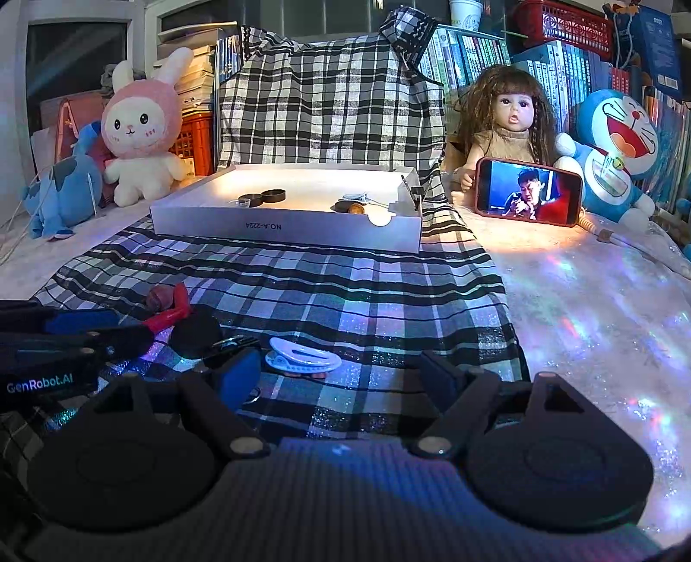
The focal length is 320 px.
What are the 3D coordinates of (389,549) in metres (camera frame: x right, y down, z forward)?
(0.007, 0.038, 0.032)

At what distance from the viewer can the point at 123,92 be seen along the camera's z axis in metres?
0.407

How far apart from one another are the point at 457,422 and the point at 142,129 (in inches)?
23.54

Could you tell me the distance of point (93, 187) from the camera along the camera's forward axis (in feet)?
1.386

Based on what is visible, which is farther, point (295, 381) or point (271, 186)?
point (271, 186)

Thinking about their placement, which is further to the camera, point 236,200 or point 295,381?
point 236,200

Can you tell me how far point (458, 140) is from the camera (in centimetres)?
48.9

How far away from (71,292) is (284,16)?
87.3cm

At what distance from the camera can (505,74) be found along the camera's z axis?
0.361 metres

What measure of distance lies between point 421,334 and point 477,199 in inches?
10.74

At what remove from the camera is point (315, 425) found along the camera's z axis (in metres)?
0.141

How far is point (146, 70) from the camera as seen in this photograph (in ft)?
2.338

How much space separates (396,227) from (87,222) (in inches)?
19.94

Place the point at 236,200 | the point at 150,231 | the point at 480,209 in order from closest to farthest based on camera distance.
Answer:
the point at 150,231, the point at 480,209, the point at 236,200

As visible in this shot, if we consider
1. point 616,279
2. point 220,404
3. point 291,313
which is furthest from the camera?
point 616,279

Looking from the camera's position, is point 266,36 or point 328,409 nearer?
point 328,409

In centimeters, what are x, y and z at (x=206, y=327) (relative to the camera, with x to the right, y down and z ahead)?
(-8.5, 3.3, 18.9)

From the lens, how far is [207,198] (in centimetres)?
43.7

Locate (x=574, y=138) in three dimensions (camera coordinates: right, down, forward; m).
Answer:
(0.436, -0.255, 0.447)

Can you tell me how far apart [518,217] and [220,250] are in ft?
1.234

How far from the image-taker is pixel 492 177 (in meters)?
0.380

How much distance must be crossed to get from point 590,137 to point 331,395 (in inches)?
21.73

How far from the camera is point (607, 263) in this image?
0.272m
